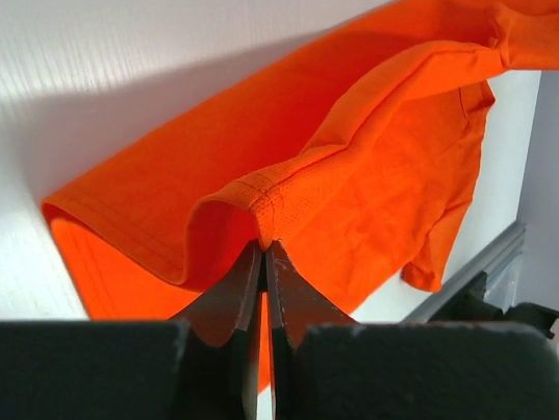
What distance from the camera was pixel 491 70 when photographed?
1.307 feet

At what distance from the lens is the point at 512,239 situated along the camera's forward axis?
859 mm

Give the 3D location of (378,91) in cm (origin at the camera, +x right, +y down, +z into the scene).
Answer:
(6.0, -7.3, 25.0)

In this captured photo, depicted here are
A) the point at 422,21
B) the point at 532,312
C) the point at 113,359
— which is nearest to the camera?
the point at 113,359

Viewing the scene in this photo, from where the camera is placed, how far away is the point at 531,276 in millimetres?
938

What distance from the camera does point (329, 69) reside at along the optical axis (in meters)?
0.33

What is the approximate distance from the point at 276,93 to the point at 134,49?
109 millimetres

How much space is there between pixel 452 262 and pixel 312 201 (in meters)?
0.58

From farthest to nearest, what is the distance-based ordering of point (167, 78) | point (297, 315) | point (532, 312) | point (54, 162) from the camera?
point (532, 312)
point (167, 78)
point (54, 162)
point (297, 315)

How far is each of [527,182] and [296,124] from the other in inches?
29.38

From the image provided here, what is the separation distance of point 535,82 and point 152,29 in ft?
2.37

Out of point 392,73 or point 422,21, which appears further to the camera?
point 422,21

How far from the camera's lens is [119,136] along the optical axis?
0.25 meters

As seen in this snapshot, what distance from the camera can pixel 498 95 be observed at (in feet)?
2.04

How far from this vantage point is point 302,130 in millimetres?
310

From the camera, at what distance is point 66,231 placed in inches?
9.50

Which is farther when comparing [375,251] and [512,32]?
[375,251]

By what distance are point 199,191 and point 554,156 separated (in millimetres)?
808

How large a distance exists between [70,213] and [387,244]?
377 millimetres

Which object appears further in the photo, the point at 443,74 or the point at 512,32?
the point at 512,32

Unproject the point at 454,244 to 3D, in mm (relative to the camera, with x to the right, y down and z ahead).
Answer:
(281, 55, 664)

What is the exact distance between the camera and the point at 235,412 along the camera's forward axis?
0.06 metres

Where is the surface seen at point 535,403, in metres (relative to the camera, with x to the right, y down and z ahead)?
(0.019, 0.014, 0.030)
